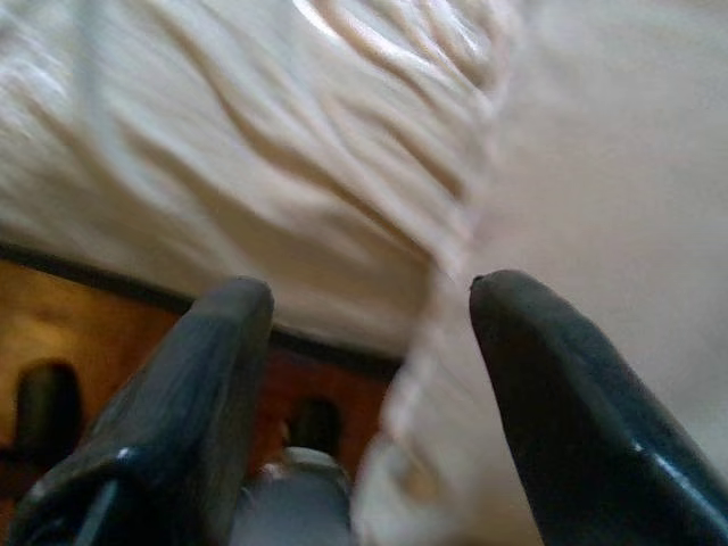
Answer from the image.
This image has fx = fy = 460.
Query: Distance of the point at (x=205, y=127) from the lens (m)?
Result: Depth: 0.204 metres.
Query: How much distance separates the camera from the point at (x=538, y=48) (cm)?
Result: The depth is 18.5 centimetres.
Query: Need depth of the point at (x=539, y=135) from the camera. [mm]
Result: Depth: 186 millimetres.
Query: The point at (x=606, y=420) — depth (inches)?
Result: Maybe 2.4 inches.
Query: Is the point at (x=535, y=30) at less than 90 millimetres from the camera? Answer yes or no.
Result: No.
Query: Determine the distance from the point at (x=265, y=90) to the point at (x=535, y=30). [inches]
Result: That's roughly 4.6 inches.
